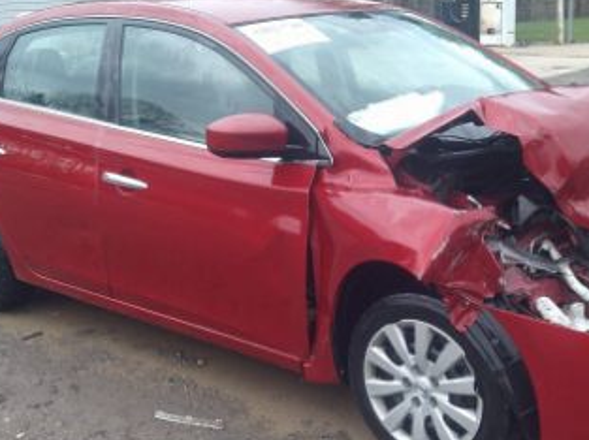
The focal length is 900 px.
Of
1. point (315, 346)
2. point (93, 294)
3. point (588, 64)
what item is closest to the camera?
point (315, 346)

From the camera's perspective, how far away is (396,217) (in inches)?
122

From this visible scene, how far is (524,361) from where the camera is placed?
9.54 ft

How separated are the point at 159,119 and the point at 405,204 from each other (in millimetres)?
1361

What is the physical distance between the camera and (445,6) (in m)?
21.9

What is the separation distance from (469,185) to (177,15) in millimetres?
1581

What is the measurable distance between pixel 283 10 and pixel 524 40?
2125 centimetres

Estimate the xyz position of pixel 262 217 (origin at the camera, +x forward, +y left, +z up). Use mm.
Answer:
(3494, 122, 9)

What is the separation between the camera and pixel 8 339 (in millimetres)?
4893

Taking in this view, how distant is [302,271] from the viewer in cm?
342

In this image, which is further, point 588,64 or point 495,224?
point 588,64

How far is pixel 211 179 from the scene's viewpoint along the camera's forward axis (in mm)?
3663

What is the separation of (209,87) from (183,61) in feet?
0.71

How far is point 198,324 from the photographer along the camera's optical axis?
394cm

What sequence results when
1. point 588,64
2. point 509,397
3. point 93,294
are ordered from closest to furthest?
point 509,397 → point 93,294 → point 588,64

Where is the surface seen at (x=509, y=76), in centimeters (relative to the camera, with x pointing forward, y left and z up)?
(429, -101, 68)

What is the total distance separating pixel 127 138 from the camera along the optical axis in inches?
159

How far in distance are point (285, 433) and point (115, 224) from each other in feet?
3.96

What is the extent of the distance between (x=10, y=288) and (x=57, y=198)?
0.99 m

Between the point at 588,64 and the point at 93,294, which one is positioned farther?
the point at 588,64

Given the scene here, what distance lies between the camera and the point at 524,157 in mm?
3014

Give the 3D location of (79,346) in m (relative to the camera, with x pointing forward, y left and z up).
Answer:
(4.74, 1.12, -0.67)

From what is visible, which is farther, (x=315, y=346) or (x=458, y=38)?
(x=458, y=38)
